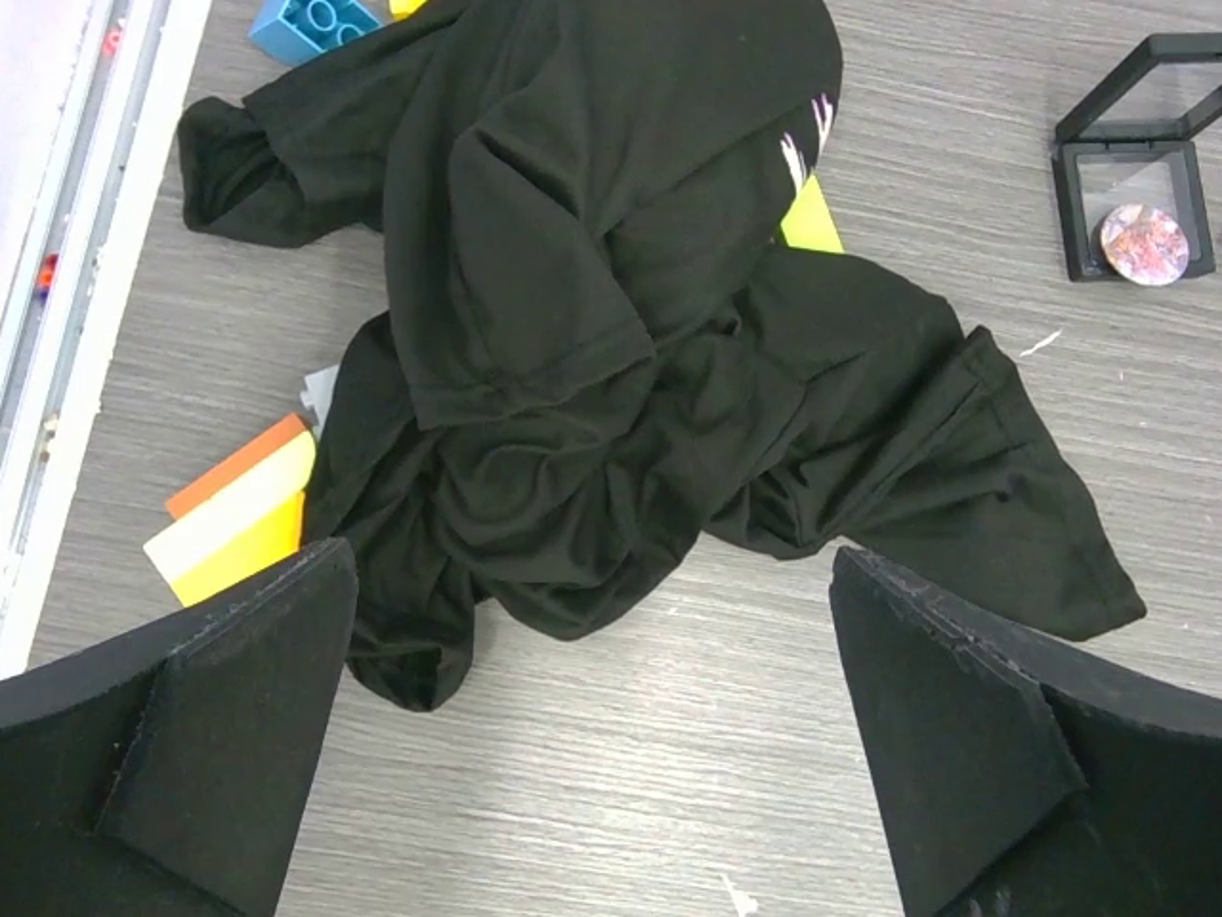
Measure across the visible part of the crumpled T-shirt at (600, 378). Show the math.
True size ≈ 26.8 cm
Edge pixels: (314, 485), (893, 271)
Size in pixels = √((893 - 314)² + (485 - 271)²) = 617 px
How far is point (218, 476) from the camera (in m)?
0.335
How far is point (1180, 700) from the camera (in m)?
0.080
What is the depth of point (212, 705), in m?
0.097
